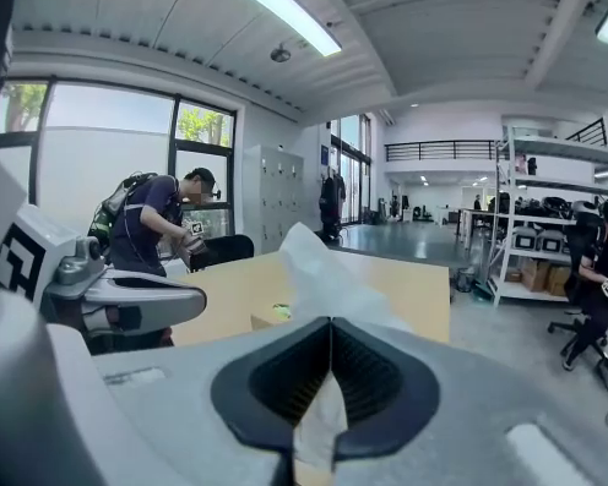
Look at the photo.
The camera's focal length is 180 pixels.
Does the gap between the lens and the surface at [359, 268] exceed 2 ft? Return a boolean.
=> True
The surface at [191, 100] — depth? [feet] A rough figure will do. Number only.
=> 6
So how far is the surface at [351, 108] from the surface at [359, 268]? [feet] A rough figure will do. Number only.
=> 9
